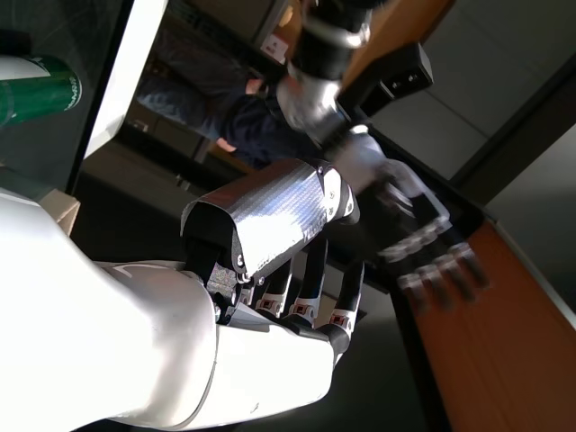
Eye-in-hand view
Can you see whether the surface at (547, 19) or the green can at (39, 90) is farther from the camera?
The surface at (547, 19) lies farther out.

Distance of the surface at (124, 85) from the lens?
0.61 meters from the camera.

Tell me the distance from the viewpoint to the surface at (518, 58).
2.06 meters from the camera.

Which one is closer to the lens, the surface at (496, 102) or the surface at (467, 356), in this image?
The surface at (467, 356), it seems.

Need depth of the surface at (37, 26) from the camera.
Estimated at 0.32 meters.

